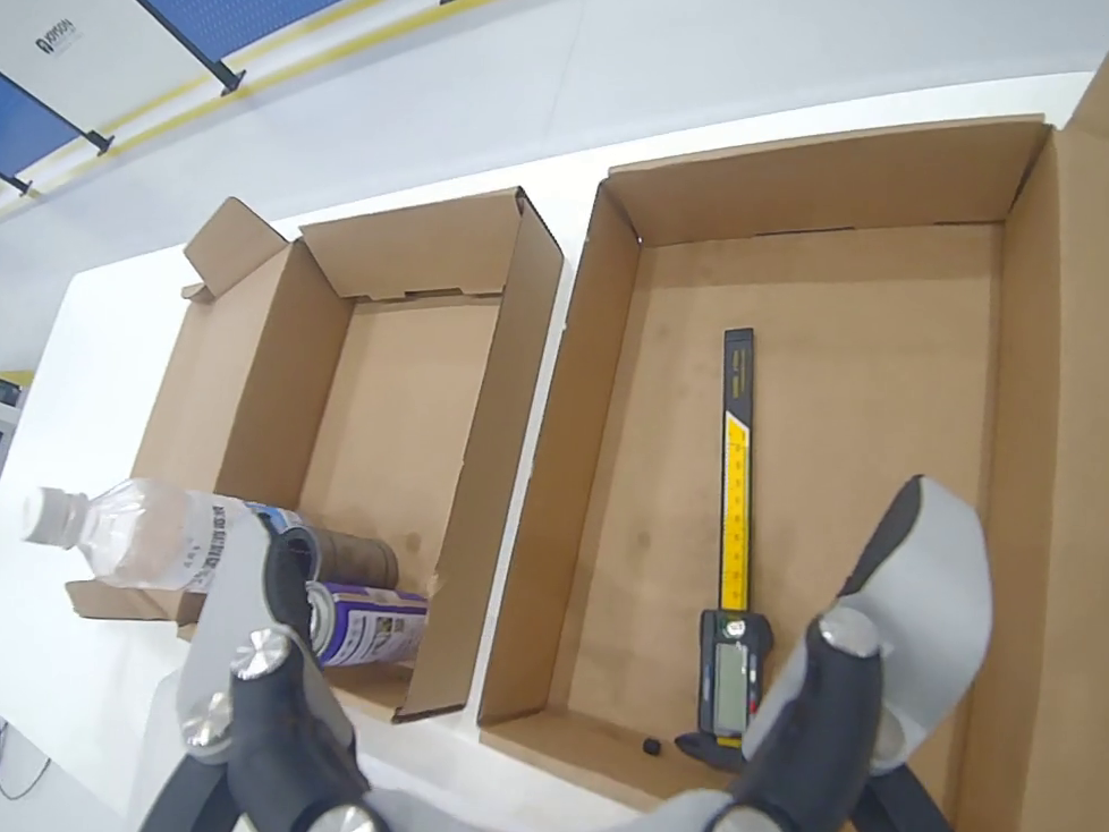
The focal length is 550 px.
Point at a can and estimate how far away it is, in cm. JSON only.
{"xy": [356, 626], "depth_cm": 29.1}
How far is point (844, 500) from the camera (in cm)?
27.4
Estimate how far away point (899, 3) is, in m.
1.177
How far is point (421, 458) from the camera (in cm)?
39.9
